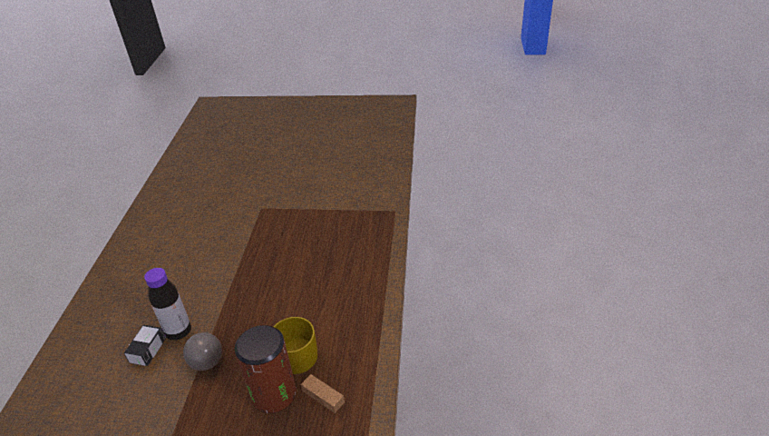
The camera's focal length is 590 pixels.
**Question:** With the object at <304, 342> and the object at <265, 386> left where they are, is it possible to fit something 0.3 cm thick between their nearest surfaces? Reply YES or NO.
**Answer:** YES.

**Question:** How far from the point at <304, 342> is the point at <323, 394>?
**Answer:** 11.0 cm.

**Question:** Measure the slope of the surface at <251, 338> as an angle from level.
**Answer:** 0 degrees.

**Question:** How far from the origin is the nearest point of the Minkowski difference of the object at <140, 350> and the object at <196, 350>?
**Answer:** 6.1 cm.

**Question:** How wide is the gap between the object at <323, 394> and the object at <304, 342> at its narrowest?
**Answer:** 2.0 cm.

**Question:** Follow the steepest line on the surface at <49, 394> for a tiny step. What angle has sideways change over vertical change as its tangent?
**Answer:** 90 degrees.

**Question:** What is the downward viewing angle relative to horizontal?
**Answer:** 40 degrees.

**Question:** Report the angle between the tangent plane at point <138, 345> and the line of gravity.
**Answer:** 90 degrees.

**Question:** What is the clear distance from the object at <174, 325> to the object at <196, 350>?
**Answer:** 4.4 cm.

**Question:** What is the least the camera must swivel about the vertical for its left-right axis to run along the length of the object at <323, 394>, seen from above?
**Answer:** 37 degrees.

